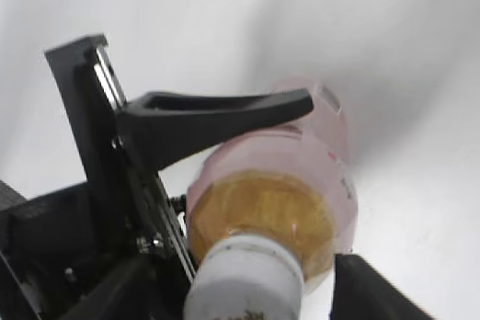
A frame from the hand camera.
From the wrist camera view, how far is the cap at [242, 302] from the fingertips? [cm] Return JSON.
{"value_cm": 1.9}

